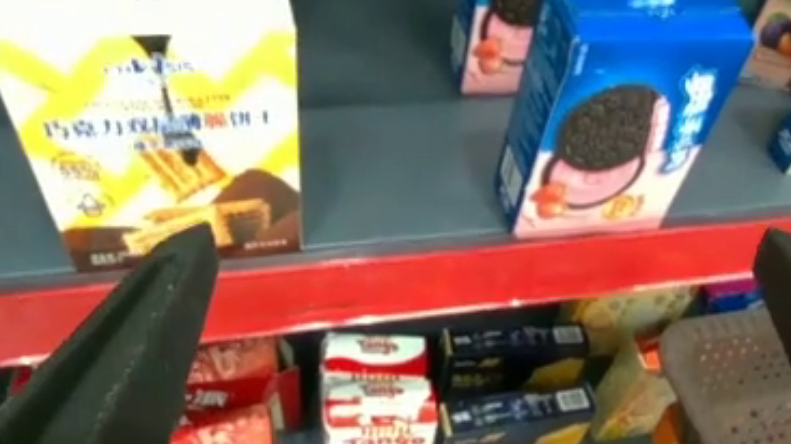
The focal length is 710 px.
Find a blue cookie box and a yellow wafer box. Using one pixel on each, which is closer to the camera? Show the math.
Blue cookie box: pixel (630, 95), depth: about 33.5 cm
Yellow wafer box: pixel (143, 106), depth: about 28.3 cm
Depths: 28.3 < 33.5
Closer to the camera: yellow wafer box
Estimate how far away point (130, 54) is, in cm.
26.5
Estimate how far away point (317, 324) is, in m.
0.396
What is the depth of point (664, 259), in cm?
44.0
